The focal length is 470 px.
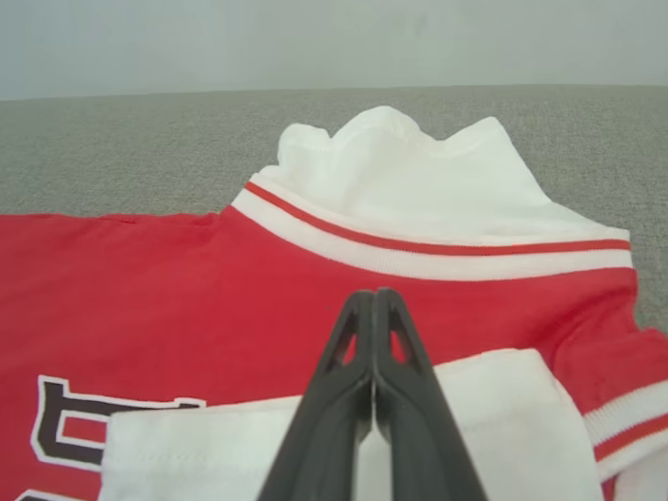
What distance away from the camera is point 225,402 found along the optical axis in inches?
5.82

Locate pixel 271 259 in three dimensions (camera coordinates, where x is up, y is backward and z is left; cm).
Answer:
(-0.4, -18.3, 2.4)

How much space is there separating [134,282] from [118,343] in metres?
0.030

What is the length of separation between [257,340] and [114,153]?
0.634ft

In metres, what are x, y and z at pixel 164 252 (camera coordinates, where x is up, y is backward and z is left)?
(-0.001, -0.208, 0.071)

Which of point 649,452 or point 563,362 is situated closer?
point 649,452

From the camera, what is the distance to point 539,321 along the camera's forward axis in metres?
0.138

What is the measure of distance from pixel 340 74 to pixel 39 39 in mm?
357

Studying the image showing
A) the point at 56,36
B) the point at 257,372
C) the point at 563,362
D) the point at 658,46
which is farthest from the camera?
the point at 56,36

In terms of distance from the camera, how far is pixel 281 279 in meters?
0.177

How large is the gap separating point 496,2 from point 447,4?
0.149ft

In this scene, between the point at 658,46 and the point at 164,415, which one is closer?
the point at 164,415

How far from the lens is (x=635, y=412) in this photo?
0.111 meters

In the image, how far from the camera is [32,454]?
151 millimetres

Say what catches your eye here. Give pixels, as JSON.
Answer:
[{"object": "red cloth", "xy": [374, 279]}]

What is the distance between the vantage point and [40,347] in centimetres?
18.1

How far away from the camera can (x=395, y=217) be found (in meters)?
0.185

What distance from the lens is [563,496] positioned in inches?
4.17
